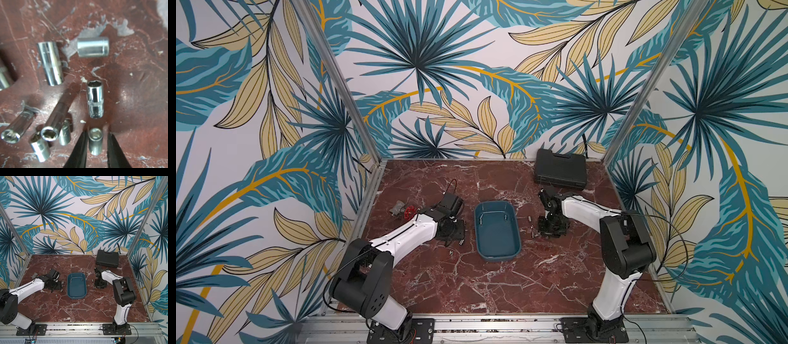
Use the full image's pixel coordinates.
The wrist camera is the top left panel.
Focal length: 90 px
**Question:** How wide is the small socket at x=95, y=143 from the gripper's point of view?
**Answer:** 1.3 centimetres

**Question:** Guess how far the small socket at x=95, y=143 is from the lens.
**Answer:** 8.6 centimetres

